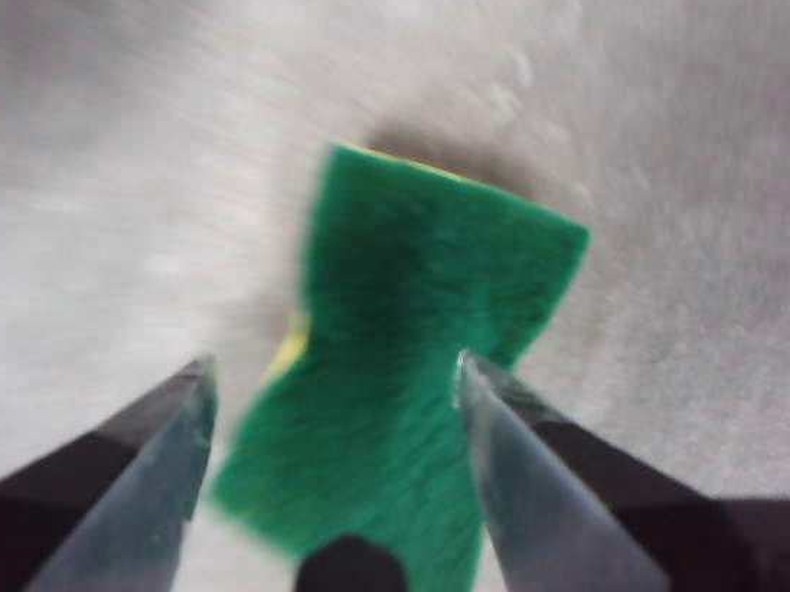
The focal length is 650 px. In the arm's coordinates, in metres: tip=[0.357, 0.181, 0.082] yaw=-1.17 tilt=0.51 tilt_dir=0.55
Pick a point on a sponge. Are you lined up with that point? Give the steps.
Sponge: at (430, 262)
Where the gripper would land: (347, 364)
Offset right in the picture ≈ 0.020 m
Offset up in the picture ≈ 0.025 m
Picture right, in the arm's axes = (cos(yaw), sin(yaw)) = (cos(-1.17), sin(-1.17)) = (0.390, -0.921)
Picture up, in the arm's axes = (-sin(yaw), cos(yaw)) = (0.921, 0.390)
Move = offset right × picture right + offset up × picture up = 0.020 × (0.390, -0.921) + 0.025 × (0.921, 0.390) = (0.031, -0.009) m
New position = tip + move = (0.357, 0.181) + (0.031, -0.009) = (0.388, 0.172) m
Length of the move = √(0.031² + (-0.009)²) = 0.032 m
Lined up (within 0.02 m)? 0.032 ≥ 0.02, so no
